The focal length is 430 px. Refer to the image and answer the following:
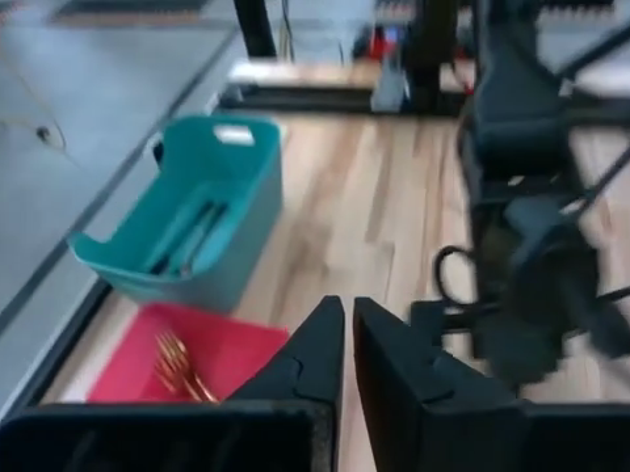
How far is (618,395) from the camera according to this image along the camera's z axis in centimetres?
41.3

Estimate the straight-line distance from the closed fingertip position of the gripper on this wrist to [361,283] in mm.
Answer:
426

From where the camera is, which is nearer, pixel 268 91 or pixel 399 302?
pixel 399 302

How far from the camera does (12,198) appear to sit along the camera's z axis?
208.8cm

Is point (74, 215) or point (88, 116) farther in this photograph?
point (88, 116)

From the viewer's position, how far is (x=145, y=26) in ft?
10.698

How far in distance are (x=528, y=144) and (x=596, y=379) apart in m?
0.272

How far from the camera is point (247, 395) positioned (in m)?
0.059

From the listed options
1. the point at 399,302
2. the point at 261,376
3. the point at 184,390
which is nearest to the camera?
the point at 261,376

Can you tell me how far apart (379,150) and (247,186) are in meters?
0.222

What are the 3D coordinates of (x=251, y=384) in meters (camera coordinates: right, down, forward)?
(-0.009, 0.022, 0.062)

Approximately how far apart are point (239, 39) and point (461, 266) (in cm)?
282.8

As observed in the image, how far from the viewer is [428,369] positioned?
68mm

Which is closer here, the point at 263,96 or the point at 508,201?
the point at 508,201

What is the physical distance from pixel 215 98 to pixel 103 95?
224.6 centimetres

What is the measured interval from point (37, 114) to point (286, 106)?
2511mm

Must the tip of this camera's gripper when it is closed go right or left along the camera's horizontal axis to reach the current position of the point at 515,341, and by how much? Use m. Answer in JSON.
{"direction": "right", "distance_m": 0.137}

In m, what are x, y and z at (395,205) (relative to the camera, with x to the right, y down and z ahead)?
(0.115, -0.044, 0.609)

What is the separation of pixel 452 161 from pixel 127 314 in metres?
0.512

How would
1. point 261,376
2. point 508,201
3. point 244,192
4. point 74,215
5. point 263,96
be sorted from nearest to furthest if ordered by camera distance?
point 261,376
point 508,201
point 244,192
point 263,96
point 74,215

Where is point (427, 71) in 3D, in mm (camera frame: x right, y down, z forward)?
(181, -265, 688)

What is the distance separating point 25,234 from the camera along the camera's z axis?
1.912 metres

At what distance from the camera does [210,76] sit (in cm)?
262.9

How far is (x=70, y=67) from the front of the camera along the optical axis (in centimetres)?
295.2

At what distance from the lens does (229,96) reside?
815mm

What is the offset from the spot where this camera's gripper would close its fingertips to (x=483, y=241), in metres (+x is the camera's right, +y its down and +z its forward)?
(0.113, -0.016, 0.197)

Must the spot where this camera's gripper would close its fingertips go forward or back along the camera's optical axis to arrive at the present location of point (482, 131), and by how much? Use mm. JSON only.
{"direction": "forward", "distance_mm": 202}
